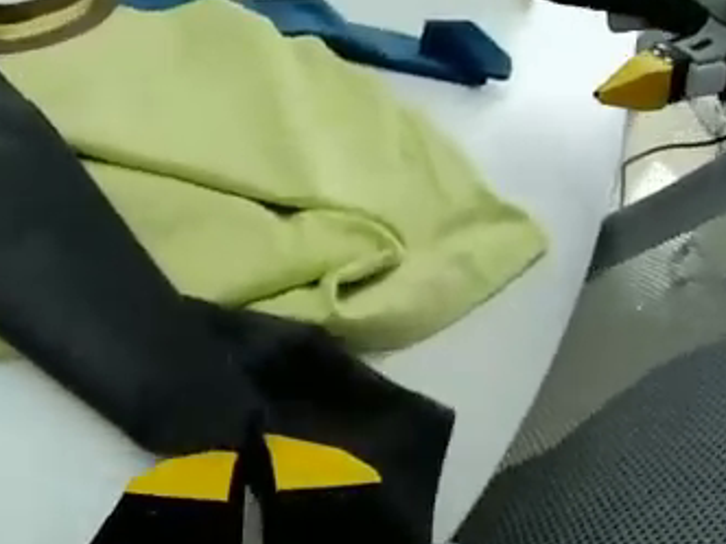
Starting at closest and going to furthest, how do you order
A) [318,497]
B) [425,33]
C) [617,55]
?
[318,497] < [425,33] < [617,55]

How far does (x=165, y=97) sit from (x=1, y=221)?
0.13 m

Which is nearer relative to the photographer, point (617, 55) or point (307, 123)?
point (307, 123)

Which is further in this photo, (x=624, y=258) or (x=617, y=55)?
(x=617, y=55)

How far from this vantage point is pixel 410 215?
0.811 feet

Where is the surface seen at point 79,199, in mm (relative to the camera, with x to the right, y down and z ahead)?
(-121, -30, 171)

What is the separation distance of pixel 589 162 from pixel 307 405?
1.140 ft

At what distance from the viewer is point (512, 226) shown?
282 mm

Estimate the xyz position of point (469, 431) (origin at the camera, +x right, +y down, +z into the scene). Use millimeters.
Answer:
(50, 71, 196)

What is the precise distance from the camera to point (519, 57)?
0.48 metres

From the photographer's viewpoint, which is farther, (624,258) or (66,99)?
(624,258)

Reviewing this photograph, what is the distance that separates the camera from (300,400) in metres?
0.17

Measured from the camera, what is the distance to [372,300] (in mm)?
191

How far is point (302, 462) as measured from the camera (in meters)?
0.10

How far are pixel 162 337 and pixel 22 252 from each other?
0.224 ft

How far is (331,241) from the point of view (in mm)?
209

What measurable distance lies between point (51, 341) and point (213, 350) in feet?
0.20

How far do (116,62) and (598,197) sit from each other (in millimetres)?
380

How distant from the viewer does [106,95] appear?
22.3 centimetres

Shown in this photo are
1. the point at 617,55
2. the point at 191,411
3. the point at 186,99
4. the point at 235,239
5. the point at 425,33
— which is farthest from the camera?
the point at 617,55

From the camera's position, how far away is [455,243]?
0.822 feet

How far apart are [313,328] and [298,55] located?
208 mm

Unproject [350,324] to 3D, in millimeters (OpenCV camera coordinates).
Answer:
(-4, 20, 180)
